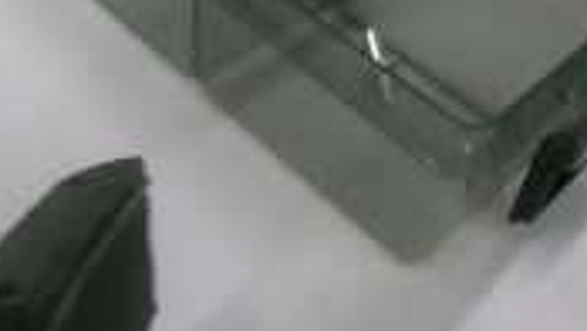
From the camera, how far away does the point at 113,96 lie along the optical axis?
0.16 m

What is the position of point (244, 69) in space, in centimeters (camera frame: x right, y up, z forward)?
(-0.9, 1.9, 14.2)

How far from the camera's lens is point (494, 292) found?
13.8cm

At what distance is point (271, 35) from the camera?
0.410 feet

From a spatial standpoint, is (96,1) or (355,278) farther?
(96,1)

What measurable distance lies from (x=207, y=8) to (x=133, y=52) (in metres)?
0.04

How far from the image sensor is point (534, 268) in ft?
0.47

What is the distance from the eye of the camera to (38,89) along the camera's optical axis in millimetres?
157

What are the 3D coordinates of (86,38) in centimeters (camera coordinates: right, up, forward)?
(-4.8, 2.9, 16.9)

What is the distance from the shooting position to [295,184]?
0.488 ft

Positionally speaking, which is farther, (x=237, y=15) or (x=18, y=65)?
(x=18, y=65)

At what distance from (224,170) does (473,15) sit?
6.2 cm

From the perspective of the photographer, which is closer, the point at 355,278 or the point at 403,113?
the point at 403,113

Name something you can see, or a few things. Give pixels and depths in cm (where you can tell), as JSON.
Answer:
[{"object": "black latch", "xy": [551, 170], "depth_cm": 13.1}, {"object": "small pin", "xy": [379, 59]}]

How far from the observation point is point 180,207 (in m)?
0.14

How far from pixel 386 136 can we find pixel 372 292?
30 mm

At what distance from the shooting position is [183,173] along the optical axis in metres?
0.15

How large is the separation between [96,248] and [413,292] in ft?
0.25
